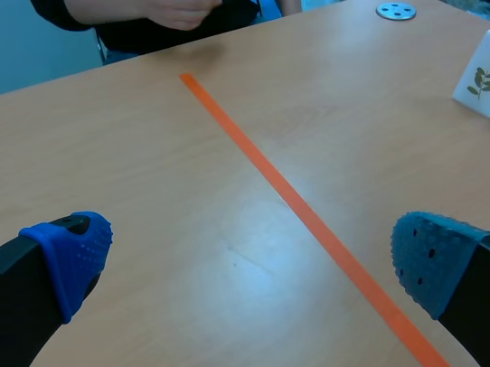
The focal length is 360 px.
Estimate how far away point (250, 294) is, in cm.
33.9
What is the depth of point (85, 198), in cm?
41.9
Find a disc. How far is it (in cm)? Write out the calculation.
Pixel: (397, 11)
Opposite edges: (376, 11), (415, 11)
Apparent size = 415 − 376 = 39 px
Actual size ≈ 7.7 cm
Depth = focal length × actual size ÷ apparent size = 360 × 7.7 ÷ 39 = 71.1 cm
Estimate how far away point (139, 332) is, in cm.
31.9
